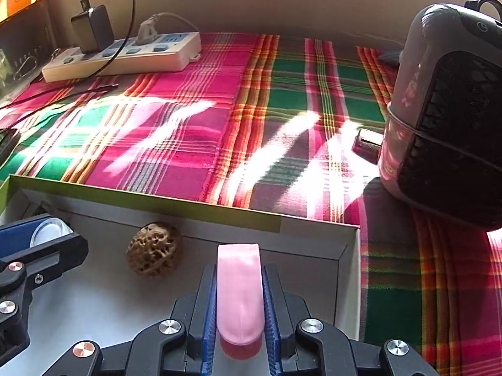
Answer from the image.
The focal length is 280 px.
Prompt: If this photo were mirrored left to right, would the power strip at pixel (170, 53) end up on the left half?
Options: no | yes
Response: no

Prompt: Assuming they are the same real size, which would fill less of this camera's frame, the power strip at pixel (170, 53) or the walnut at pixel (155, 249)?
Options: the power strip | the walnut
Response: the power strip

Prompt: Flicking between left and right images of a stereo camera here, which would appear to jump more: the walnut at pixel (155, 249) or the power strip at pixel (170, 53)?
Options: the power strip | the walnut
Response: the walnut

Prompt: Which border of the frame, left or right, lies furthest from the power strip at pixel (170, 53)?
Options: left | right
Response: right

